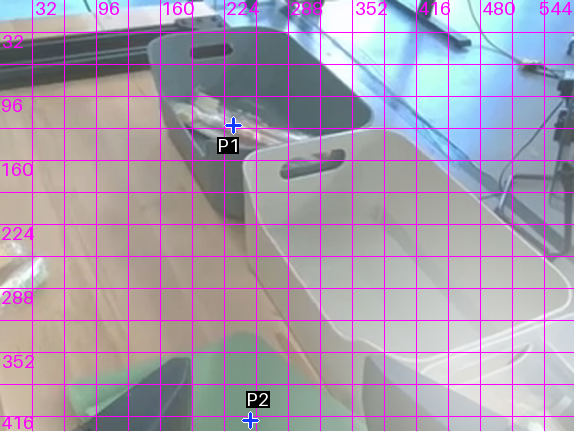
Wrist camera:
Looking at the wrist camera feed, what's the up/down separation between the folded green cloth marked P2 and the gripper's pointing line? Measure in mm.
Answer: Down by 126 mm.
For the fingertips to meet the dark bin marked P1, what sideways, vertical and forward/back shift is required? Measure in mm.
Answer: Left by 13 mm, then up by 16 mm, then forward by 433 mm.
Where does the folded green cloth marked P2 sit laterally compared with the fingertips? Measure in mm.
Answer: Left by 2 mm.
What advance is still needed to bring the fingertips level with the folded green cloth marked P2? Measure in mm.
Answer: 165 mm.
